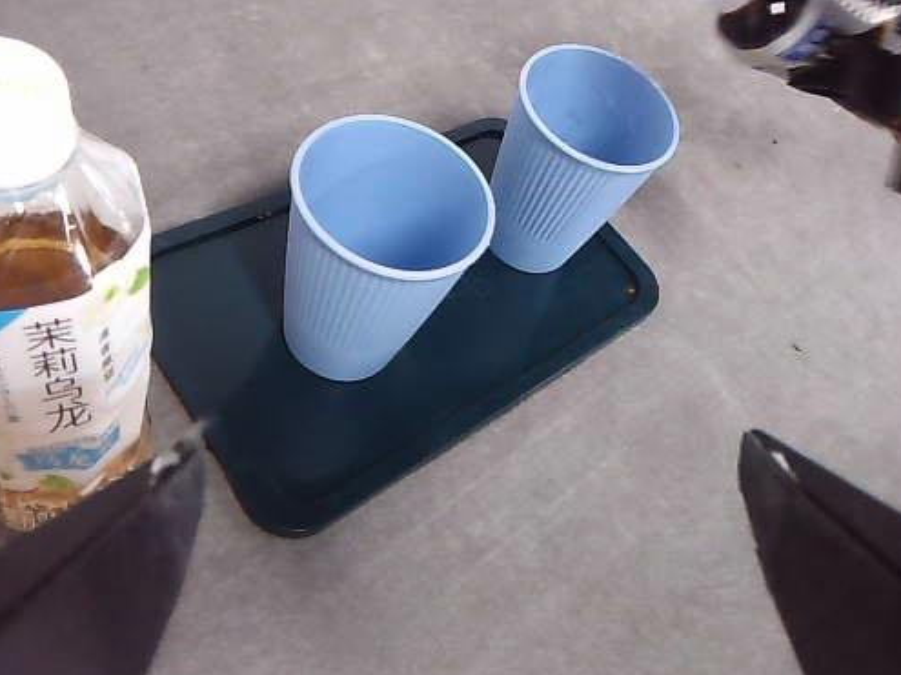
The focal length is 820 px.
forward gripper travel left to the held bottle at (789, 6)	29 cm.
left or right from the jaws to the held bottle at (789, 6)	Right.
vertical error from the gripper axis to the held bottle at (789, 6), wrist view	Up 5 cm.
